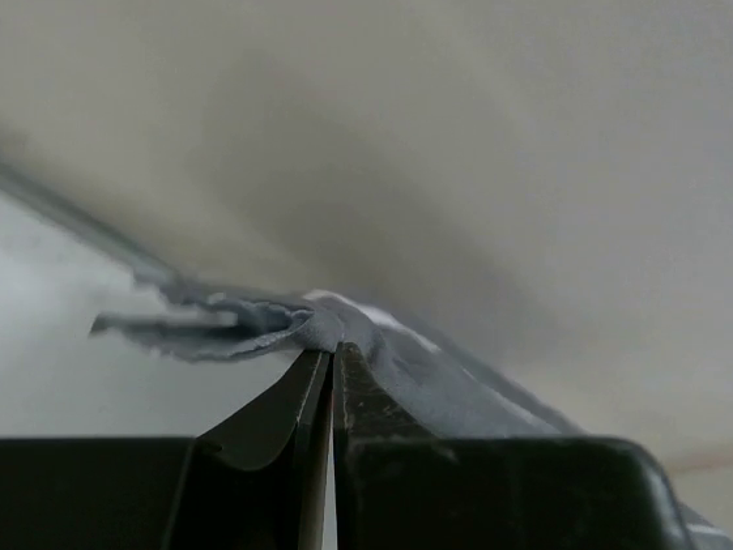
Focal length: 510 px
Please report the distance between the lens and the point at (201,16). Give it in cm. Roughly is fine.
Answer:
39
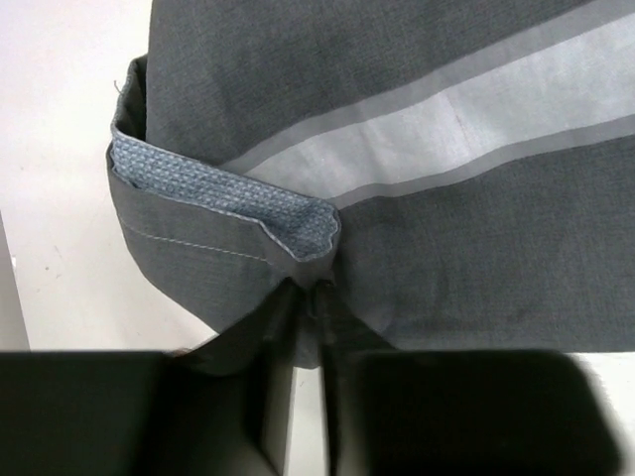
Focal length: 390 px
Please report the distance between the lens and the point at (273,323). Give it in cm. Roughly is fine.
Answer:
10
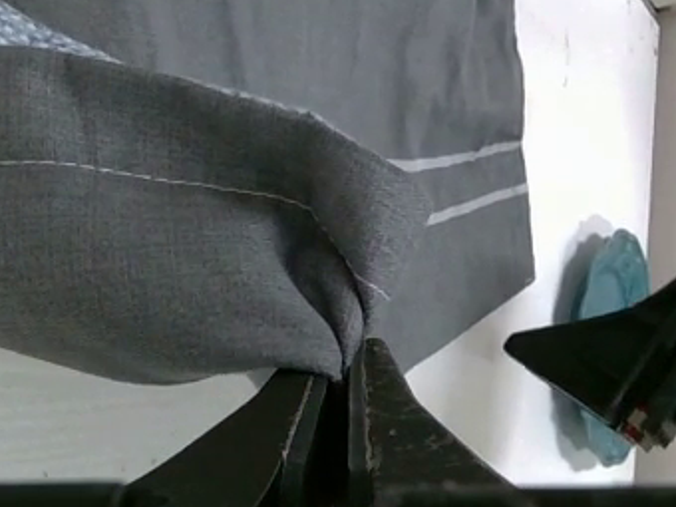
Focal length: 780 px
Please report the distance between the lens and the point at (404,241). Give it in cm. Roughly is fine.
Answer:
15
